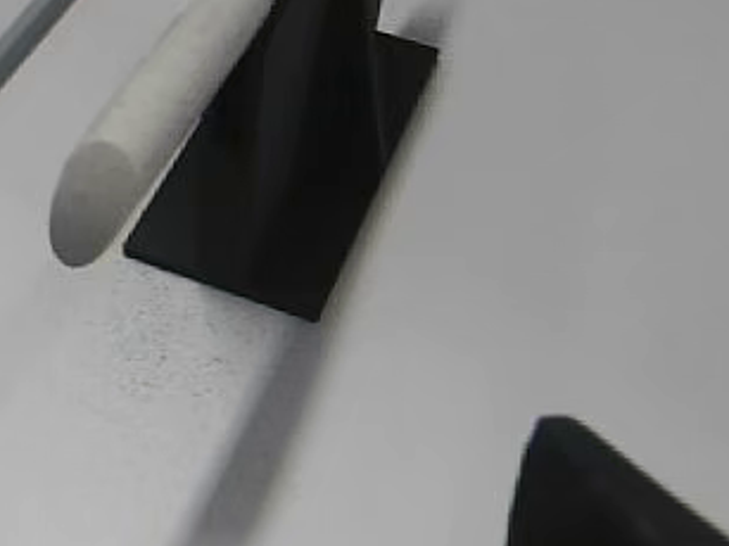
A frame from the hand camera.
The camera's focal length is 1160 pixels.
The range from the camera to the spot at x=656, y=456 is 40.4cm.
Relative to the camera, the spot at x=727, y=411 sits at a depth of 41.9cm.
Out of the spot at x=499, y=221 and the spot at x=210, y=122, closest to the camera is the spot at x=210, y=122.
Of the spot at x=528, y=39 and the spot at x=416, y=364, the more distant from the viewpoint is the spot at x=528, y=39.
